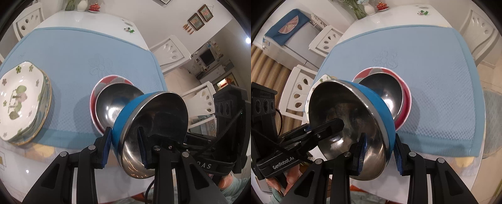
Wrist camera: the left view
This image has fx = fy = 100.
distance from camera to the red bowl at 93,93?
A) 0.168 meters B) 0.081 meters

A)

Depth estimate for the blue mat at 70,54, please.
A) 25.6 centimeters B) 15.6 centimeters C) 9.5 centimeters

A)

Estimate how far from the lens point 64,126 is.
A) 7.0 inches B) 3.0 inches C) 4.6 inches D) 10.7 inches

A)

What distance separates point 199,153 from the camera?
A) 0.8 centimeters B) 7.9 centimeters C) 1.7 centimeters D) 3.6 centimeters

B)

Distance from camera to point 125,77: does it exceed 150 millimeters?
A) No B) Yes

B)

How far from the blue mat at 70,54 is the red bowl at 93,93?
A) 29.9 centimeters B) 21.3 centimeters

B)

